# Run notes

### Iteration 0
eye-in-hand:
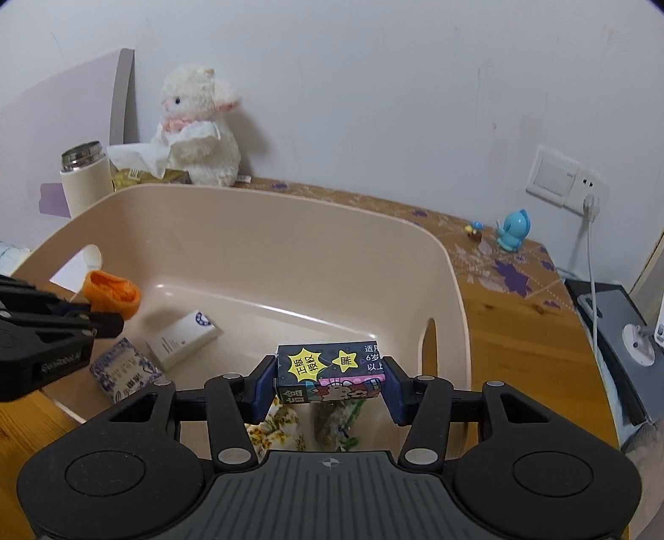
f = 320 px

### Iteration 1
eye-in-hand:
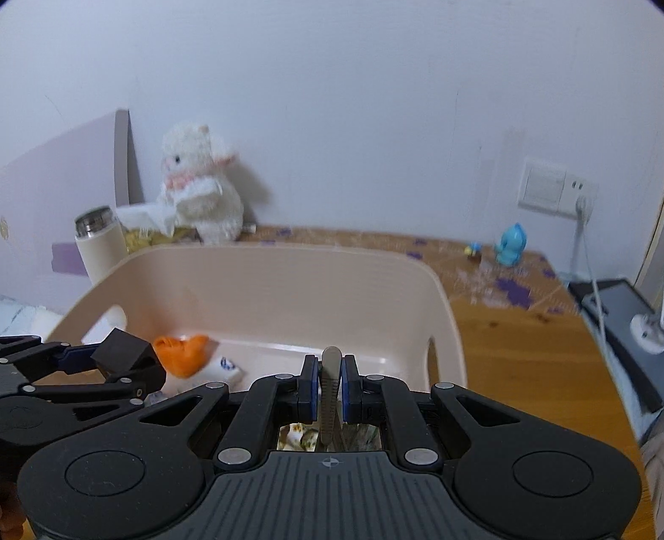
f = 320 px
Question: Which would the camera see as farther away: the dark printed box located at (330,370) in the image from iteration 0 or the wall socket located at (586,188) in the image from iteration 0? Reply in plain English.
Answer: The more distant is the wall socket.

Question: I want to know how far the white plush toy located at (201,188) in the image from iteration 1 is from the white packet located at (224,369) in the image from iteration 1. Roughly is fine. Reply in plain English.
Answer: About 12 in.

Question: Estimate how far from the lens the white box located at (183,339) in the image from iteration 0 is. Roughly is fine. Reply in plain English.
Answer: 10 in or so.

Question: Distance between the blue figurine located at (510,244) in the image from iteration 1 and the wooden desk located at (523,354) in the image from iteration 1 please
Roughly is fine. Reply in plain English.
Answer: Around 9 in.

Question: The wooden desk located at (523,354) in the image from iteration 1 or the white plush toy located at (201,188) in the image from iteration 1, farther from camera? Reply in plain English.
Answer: The white plush toy, by depth.

